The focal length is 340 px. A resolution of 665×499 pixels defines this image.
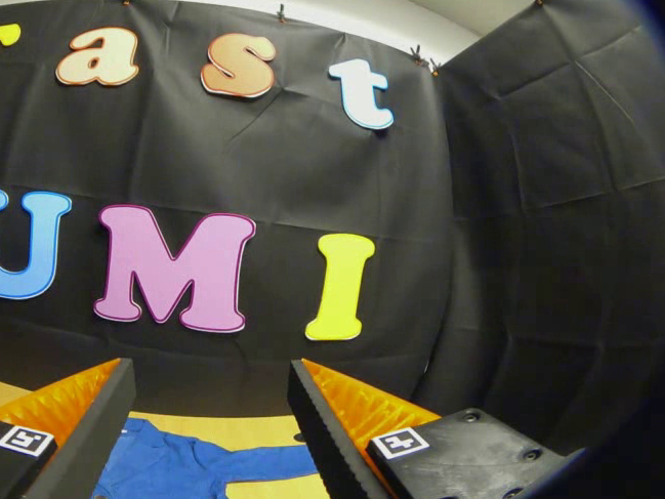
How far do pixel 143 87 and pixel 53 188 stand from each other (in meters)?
0.415

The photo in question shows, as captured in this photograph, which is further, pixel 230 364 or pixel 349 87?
pixel 349 87

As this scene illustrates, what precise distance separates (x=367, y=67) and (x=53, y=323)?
56.28 inches

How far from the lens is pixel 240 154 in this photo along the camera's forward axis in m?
0.823

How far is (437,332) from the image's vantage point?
109.5 centimetres

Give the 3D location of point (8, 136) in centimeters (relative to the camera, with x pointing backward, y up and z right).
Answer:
(-48.4, 32.6, -80.0)

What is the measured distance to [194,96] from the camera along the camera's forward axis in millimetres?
777

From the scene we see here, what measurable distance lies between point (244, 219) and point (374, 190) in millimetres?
431

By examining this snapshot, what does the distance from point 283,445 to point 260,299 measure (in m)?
0.446

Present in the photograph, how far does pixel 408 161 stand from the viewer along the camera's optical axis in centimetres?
109.0

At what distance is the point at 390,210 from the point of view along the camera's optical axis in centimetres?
102.2

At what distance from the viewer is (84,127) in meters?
0.611

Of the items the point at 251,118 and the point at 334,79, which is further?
the point at 334,79

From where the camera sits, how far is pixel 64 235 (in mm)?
601

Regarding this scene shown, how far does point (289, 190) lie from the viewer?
0.869 meters

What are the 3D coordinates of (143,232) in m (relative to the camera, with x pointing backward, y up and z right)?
(-0.687, 0.042, -0.443)
